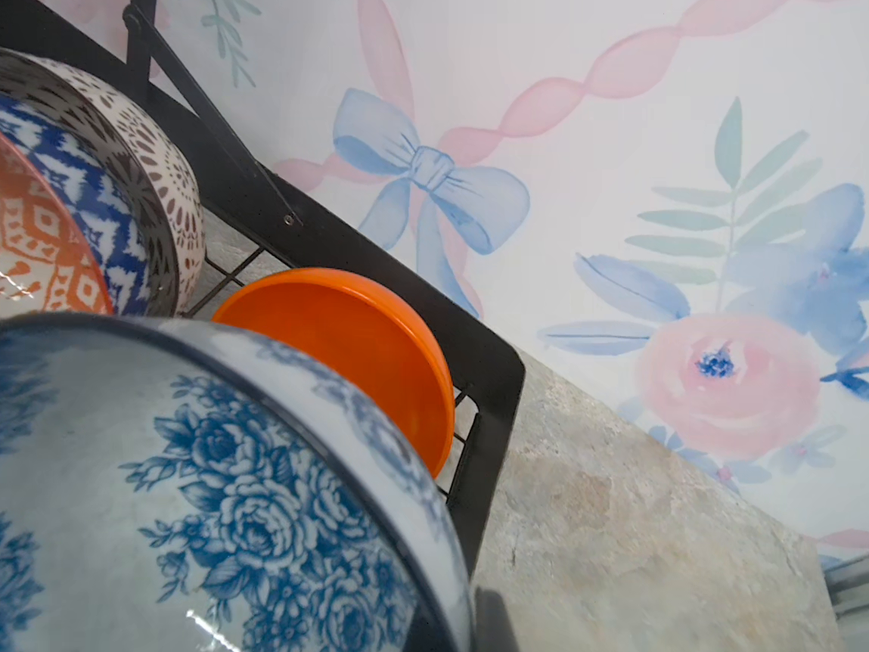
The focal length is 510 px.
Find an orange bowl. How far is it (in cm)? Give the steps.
Location: (327, 311)
Edge pixels: (263, 278), (453, 413)
Apparent span = √((453 - 263)² + (413 - 278)²) = 233 px
Real span ≈ 9.1 cm
Depth = focal length · real span / apparent span = 510 · 9.1 / 233 = 19.9 cm
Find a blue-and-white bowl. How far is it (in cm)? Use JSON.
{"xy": [100, 210], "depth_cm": 16.8}
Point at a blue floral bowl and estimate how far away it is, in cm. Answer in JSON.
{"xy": [181, 569], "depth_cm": 12.9}
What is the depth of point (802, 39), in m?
0.26
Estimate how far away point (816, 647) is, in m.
0.39
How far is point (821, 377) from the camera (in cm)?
37.0
